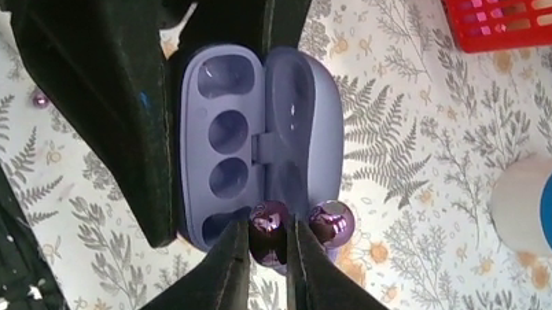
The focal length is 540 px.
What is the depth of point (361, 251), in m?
0.54
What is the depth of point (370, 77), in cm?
54.5
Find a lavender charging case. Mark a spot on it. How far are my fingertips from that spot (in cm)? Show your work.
Where the fingertips would meet: pixel (268, 230), depth ≈ 14.9 cm
Lavender charging case: pixel (260, 126), depth ≈ 16.1 cm
Ahead = object depth − fingertip depth = 16.1 − 14.9 = 1.2 cm
Right of the fingertips ≈ -0.3 cm
Down from the fingertips ≈ -2.9 cm
Distance = √(ahead² + right² + down²) = √(1.2² + (-0.3)² + (-2.9)²) = 3.2 cm
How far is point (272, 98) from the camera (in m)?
0.16
